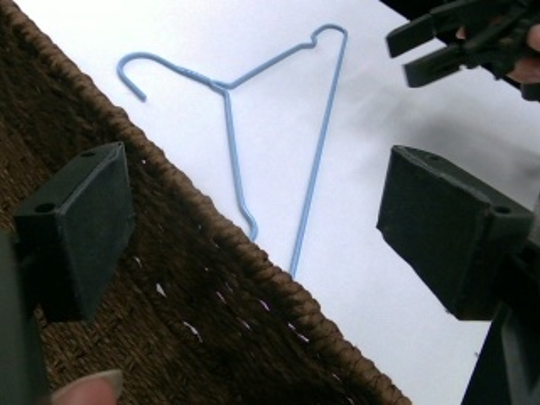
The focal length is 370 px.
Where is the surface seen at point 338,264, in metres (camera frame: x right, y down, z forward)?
(0.049, 0.045, 0.275)

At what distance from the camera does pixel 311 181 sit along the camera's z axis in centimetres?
31.0

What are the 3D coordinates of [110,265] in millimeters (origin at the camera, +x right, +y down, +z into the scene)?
(-41, 16, 91)

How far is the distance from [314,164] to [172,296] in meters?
0.180

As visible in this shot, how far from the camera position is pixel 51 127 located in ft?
0.608

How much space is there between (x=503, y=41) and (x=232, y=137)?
216 millimetres

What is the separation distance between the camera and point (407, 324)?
10.52 inches

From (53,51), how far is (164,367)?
6.42 inches

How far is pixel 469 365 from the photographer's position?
0.267 meters

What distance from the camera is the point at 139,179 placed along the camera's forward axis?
14.2 cm

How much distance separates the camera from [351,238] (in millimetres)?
293

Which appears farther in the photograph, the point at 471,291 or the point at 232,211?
the point at 232,211

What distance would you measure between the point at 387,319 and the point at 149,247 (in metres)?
0.176

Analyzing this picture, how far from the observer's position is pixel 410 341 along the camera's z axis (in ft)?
0.855

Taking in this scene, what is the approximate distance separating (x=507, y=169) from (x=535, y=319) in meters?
0.403

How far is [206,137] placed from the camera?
30.0cm

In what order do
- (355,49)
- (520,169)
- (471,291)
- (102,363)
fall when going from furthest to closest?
1. (355,49)
2. (520,169)
3. (102,363)
4. (471,291)

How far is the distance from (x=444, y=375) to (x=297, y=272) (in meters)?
0.118

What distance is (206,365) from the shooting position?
20.0 cm

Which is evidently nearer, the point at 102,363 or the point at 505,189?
the point at 102,363

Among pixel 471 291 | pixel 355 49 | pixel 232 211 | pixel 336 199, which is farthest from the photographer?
pixel 355 49

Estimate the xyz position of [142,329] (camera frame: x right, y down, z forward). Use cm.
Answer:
(-7.2, 7.2, 19.9)
